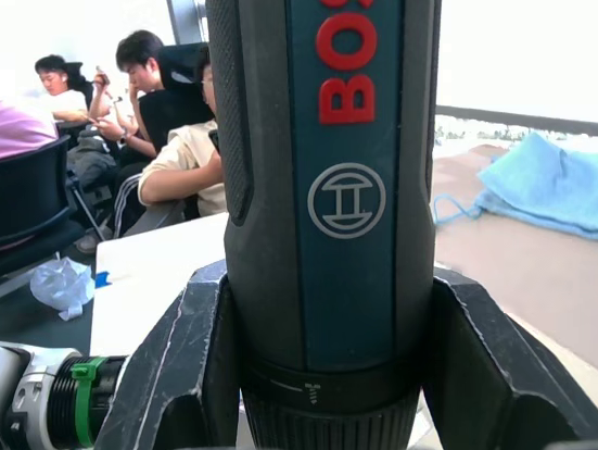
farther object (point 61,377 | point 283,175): Point 61,377
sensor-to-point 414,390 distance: 8.0 centimetres
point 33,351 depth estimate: 28.7 centimetres
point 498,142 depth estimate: 88.7 centimetres
